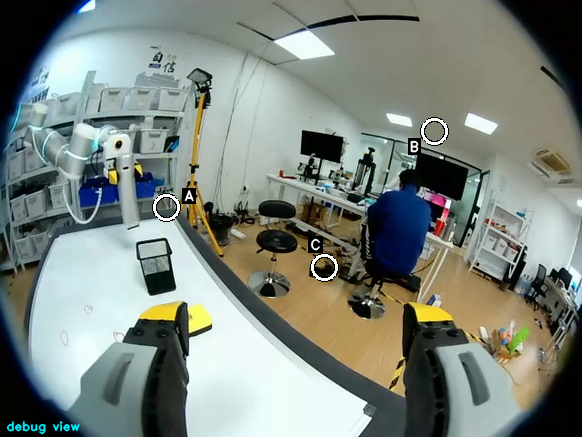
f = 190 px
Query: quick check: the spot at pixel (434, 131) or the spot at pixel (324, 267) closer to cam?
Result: The spot at pixel (324, 267) is the nearer one.
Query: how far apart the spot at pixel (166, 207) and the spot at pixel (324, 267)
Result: It's about 2.01 m.
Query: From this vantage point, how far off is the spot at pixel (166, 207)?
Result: 1.97 m or so.
